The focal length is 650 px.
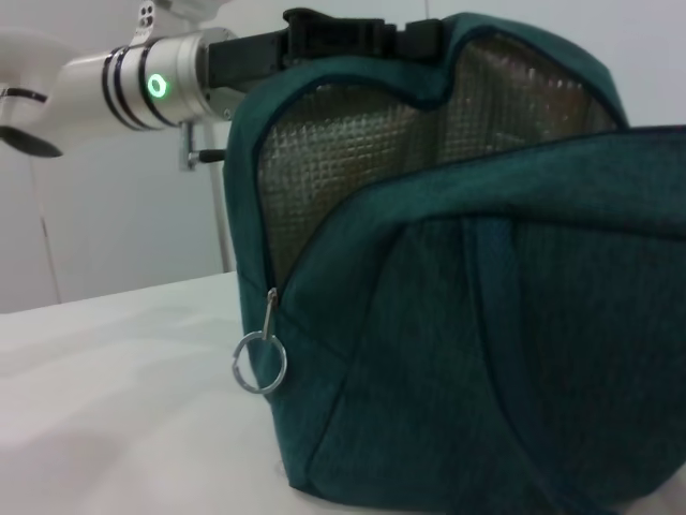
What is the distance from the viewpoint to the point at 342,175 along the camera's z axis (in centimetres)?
29.8

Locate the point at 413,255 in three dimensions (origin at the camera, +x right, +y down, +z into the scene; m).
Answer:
(0.026, -0.002, 0.269)

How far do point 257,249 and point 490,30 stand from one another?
0.15 metres

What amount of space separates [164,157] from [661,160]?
46.51 inches

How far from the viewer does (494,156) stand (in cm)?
28.5

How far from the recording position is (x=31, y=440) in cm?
42.1

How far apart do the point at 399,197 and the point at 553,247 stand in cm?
6.6

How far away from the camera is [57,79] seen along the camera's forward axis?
0.42 meters

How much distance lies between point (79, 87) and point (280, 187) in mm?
191

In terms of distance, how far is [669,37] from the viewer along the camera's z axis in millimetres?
508

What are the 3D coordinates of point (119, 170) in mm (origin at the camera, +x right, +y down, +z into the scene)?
(-455, -177, 1288)

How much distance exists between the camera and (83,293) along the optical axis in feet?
4.27

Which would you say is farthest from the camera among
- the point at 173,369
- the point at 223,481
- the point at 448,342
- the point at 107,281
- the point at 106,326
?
the point at 107,281

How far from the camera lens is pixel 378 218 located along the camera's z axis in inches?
10.78

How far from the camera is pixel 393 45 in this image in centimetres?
31.2

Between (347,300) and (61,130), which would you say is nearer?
(347,300)

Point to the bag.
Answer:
[482, 323]

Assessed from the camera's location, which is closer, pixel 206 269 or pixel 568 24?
pixel 568 24
